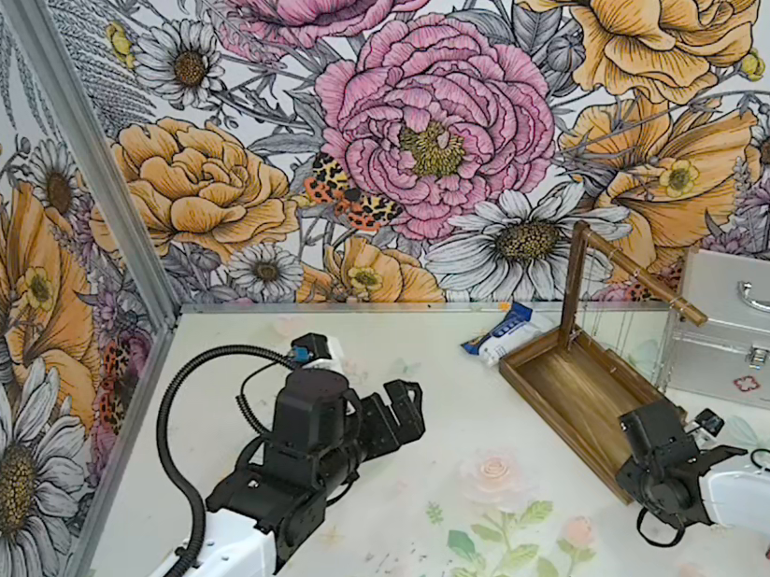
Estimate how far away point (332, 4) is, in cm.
88.9
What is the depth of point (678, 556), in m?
0.936
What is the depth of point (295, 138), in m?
1.028
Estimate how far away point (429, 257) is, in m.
1.200
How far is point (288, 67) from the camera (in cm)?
95.0
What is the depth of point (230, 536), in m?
0.551
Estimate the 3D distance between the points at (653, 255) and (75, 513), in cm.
97.8
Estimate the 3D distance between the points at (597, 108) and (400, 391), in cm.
52.4
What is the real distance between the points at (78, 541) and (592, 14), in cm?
100.3
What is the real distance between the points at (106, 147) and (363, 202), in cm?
37.4
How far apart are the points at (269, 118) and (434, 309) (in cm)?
42.0
